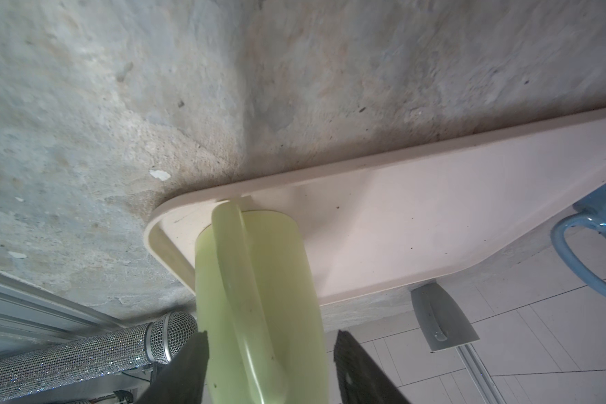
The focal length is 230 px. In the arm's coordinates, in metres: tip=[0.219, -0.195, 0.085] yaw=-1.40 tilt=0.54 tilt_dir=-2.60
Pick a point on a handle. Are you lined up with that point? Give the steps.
Handle: pixel (266, 375)
Spot straight below the gripper: (267, 330)
Offset right in the image: about -0.004 m
Offset up in the image: about -0.010 m
Image right, in the arm's axes = (cos(yaw), sin(yaw)) = (cos(-1.40), sin(-1.40)) = (0.170, -0.985)
Image up, in the arm's axes = (-sin(yaw), cos(yaw)) = (0.985, 0.170)
Move = offset right * image right + offset up * image up = -0.004 * (0.170, -0.985) + (-0.010) * (0.985, 0.170) = (-0.011, 0.002) m
Goal = tip + move = (0.219, -0.195) + (-0.011, 0.002) = (0.208, -0.193) m
Length of the move = sqrt((-0.011)^2 + 0.002^2) = 0.011 m
Lined up (within 0.02 m)? 0.011 < 0.02, so yes
